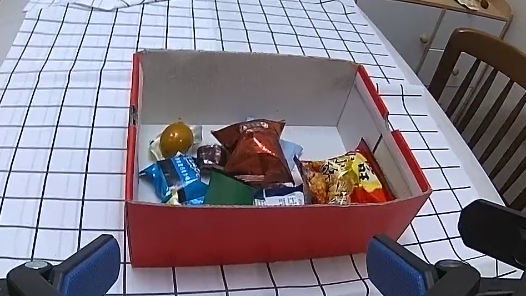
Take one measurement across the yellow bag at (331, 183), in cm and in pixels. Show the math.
Physical size ≈ 8.1 cm
Edge pixels: (306, 189), (377, 175)
Apparent size = sqrt((377 - 306)^2 + (189 - 175)^2) = 72 px
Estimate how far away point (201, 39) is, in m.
0.691
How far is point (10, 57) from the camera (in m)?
0.577
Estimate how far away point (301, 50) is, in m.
0.716
